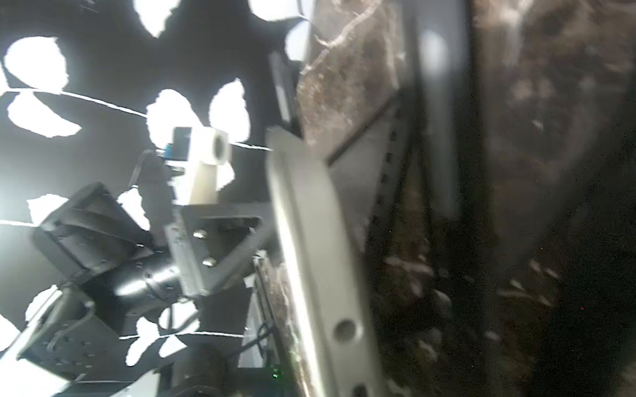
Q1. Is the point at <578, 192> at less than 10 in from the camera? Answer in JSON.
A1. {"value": true}

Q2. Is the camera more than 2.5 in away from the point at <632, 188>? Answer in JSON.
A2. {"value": true}

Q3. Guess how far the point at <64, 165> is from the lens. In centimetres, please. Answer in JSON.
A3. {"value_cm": 60.8}

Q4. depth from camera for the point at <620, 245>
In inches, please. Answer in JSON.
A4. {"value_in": 5.2}

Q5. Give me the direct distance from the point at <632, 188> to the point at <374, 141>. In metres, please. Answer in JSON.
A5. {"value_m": 0.218}

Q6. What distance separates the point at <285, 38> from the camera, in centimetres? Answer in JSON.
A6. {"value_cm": 66.0}

